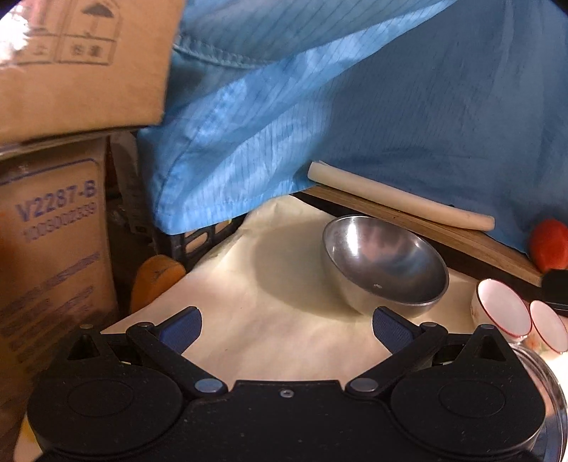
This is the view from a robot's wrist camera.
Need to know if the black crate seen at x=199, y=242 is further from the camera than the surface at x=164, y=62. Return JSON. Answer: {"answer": true}
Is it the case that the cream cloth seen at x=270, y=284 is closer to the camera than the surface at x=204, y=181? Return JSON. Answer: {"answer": false}
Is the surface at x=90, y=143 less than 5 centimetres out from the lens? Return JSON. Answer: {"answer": false}
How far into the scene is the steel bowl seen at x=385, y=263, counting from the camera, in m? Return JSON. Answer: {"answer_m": 0.249}
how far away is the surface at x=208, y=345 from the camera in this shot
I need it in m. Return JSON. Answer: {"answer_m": 0.171}
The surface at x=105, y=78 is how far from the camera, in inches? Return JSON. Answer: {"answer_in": 2.4}
